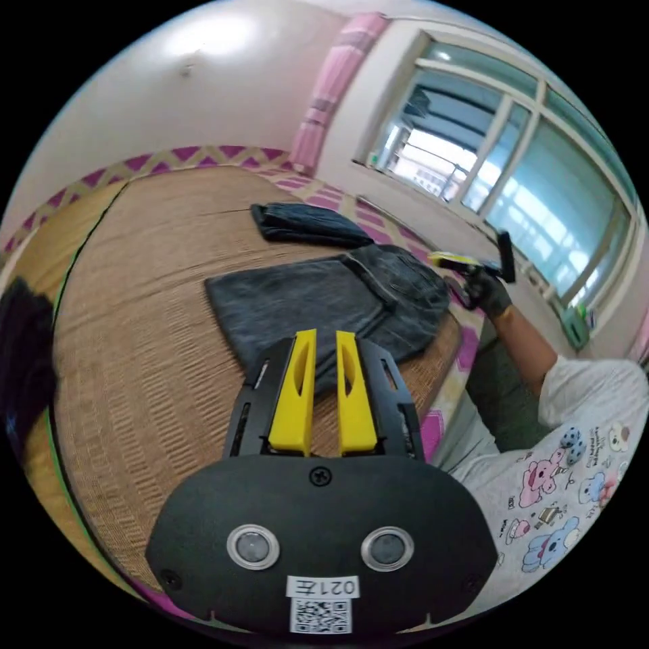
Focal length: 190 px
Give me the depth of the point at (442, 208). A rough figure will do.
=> Looks like 114 centimetres.
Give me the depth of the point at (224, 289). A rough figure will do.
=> Looks like 36 centimetres.
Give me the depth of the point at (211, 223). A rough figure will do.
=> Looks like 53 centimetres.
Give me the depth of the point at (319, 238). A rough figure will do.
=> Looks like 65 centimetres.
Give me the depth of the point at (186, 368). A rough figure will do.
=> Looks like 25 centimetres.
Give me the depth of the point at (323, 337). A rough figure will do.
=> Looks like 36 centimetres.
